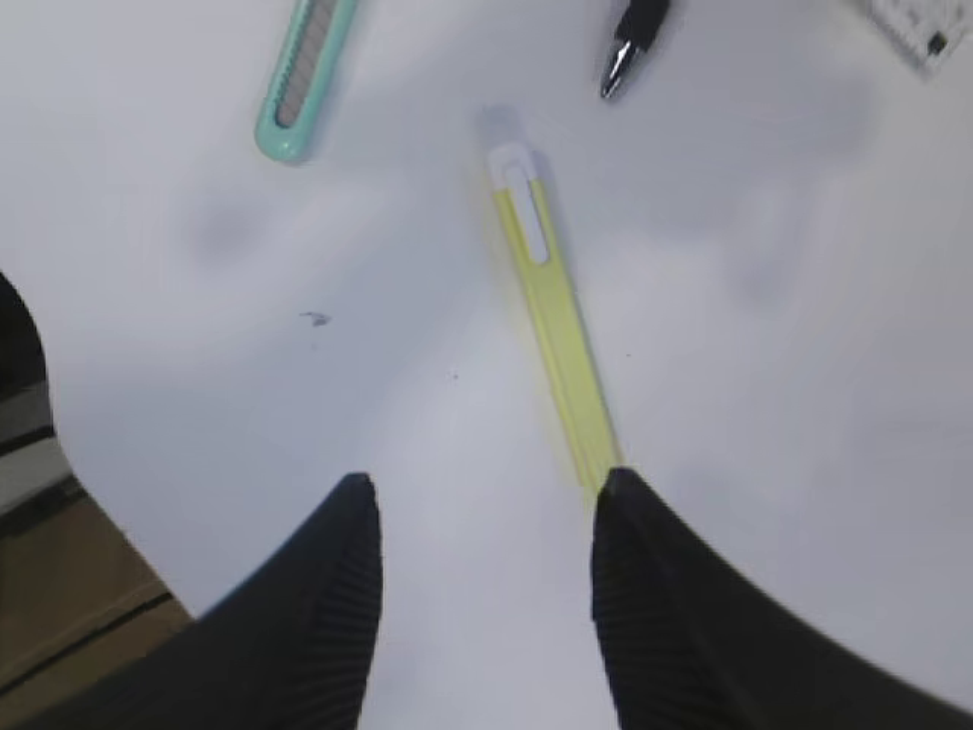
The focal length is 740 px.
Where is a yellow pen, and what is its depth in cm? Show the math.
Pixel: (519, 196)
Endpoints: (534, 325), (578, 312)
Apparent span = √((578 - 534)² + (325 - 312)²) = 46 px
True span ≈ 1.4 cm
Depth = focal length × true span / apparent span = 740 × 1.4 / 46 = 22.5 cm
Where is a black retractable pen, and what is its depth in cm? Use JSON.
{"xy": [627, 34], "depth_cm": 21.9}
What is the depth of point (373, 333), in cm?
24.4
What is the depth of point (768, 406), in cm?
25.6
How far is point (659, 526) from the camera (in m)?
0.097
